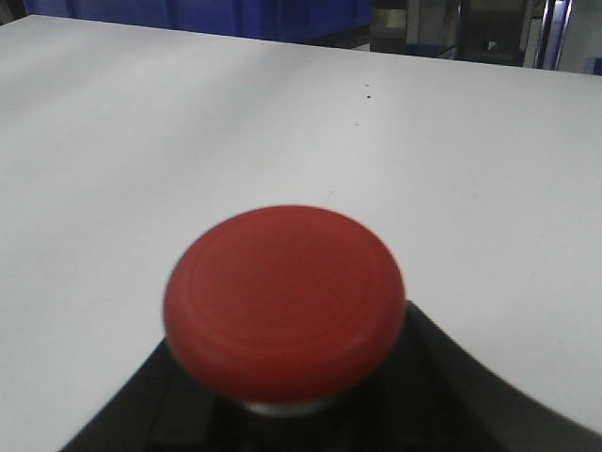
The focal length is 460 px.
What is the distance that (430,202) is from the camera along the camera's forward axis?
0.195m

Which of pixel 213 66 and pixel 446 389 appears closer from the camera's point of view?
pixel 446 389

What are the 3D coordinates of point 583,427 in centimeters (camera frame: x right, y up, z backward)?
(4.2, -3.2, -6.9)

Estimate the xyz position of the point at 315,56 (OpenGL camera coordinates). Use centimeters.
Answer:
(1.0, 11.6, -34.1)

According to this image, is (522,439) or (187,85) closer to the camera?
(522,439)

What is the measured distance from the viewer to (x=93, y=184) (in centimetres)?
23.3

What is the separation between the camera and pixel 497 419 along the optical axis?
6.8 cm

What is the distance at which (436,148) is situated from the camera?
228 millimetres

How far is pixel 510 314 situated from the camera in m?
0.147

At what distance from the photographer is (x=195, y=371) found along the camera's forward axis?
0.069 m

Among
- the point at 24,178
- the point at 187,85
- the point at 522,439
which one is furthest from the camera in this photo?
the point at 187,85

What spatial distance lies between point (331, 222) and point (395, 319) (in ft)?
0.075

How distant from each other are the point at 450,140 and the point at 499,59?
0.234 meters

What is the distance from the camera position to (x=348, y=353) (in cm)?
6.8

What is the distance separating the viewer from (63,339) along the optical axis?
0.155 metres

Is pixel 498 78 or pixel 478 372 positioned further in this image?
pixel 498 78

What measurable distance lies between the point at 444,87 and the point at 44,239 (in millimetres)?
228

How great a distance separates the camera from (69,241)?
19.8cm

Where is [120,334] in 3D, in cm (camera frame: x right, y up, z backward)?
(-5.9, -4.0, -15.4)

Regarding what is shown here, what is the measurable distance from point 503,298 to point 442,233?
0.036m

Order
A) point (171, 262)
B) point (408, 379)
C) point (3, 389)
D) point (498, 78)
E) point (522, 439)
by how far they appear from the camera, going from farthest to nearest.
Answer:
1. point (498, 78)
2. point (171, 262)
3. point (3, 389)
4. point (408, 379)
5. point (522, 439)

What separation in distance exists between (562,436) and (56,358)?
14.2cm

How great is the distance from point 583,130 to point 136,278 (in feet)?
0.705
